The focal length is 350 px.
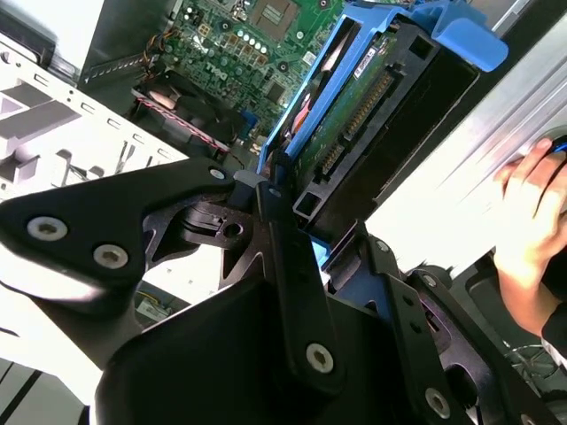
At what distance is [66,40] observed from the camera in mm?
262

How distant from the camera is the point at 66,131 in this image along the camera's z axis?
0.464m

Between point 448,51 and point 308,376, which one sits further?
point 448,51

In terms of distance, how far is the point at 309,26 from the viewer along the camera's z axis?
0.368 metres

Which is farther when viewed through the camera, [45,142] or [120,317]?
[45,142]

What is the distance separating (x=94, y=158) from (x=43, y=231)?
47.3 cm

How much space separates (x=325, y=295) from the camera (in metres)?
0.083

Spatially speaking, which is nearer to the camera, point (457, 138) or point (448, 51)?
point (448, 51)

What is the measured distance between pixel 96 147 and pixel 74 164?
0.153ft

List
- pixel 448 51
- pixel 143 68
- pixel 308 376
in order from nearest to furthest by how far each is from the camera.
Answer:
pixel 308 376
pixel 448 51
pixel 143 68

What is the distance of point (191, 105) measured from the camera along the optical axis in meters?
0.325

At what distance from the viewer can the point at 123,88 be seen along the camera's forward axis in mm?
345

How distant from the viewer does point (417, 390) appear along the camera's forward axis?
7.0 centimetres

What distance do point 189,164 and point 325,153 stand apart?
0.052 metres

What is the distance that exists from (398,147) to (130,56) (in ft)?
1.036

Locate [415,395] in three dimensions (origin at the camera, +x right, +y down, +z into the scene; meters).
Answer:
(0.027, 0.037, 0.069)

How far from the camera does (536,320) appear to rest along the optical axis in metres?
0.598

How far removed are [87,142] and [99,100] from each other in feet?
0.644

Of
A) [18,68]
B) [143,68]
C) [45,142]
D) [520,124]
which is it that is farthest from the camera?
[45,142]

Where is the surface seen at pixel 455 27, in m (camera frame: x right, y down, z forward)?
(0.049, -0.052, 0.099)

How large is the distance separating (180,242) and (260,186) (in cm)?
3.3

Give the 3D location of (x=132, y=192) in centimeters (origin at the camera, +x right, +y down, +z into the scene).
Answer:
(-3.7, -0.4, 8.6)

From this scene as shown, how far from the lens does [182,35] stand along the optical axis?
15.04 inches
